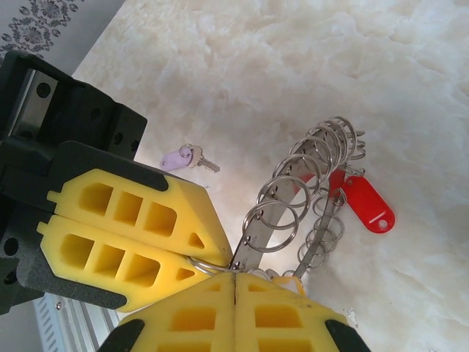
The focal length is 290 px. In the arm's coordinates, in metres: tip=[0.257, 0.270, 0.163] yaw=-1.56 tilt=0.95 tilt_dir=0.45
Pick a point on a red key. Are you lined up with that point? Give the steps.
Red key: pixel (365, 202)
Where the gripper would land, going straight down: (339, 290)
Gap right in the picture ≈ 0.030 m
Gap up in the picture ≈ 0.062 m
Picture right, in the arm's axes = (cos(yaw), sin(yaw)) = (cos(-1.56), sin(-1.56)) = (0.011, -1.000)
Picture up, in the arm's axes = (-sin(yaw), cos(yaw)) = (1.000, 0.011)
Move = gap right × picture right + gap up × picture up = 0.030 × (0.011, -1.000) + 0.062 × (1.000, 0.011) = (0.062, -0.029) m
Goal = tip + move = (0.257, 0.270) + (0.062, -0.029) = (0.319, 0.241) m
Length of the move = √(0.062² + (-0.029)²) = 0.068 m
Lined up (within 0.02 m)? 0.068 ≥ 0.02, so no
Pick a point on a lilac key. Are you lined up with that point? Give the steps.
Lilac key: pixel (178, 159)
Where the gripper would land, going straight down: (339, 290)
Gap right in the picture ≈ -0.162 m
Gap up in the picture ≈ 0.147 m
Picture right, in the arm's axes = (cos(yaw), sin(yaw)) = (cos(-1.56), sin(-1.56)) = (0.011, -1.000)
Picture up, in the arm's axes = (-sin(yaw), cos(yaw)) = (1.000, 0.011)
Move = gap right × picture right + gap up × picture up = -0.162 × (0.011, -1.000) + 0.147 × (1.000, 0.011) = (0.145, 0.164) m
Goal = tip + move = (0.257, 0.270) + (0.145, 0.164) = (0.402, 0.434) m
Length of the move = √(0.145² + 0.164²) = 0.219 m
Lined up (within 0.02 m)? 0.219 ≥ 0.02, so no
